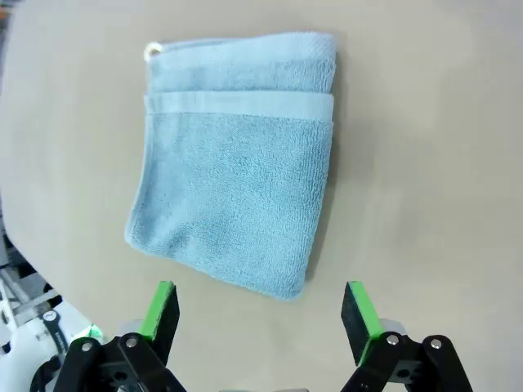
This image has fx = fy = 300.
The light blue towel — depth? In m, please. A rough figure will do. 0.23
